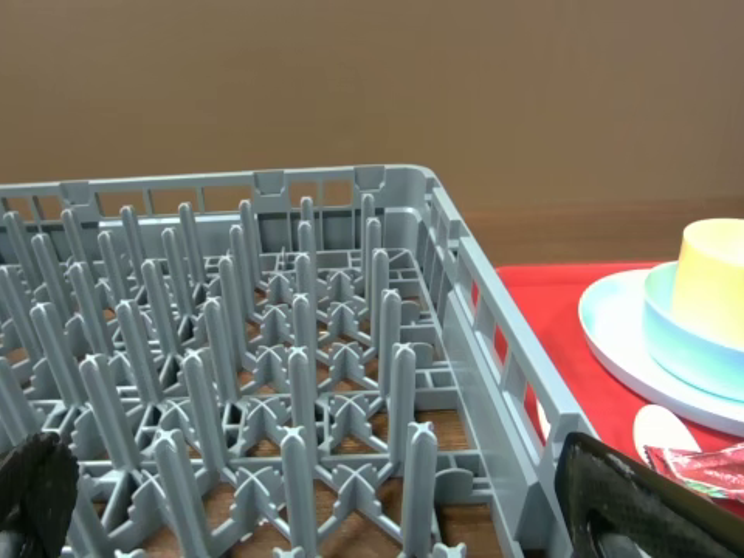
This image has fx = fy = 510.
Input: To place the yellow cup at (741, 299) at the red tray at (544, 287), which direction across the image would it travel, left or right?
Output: Left.
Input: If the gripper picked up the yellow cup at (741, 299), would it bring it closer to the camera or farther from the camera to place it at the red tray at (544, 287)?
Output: Farther.
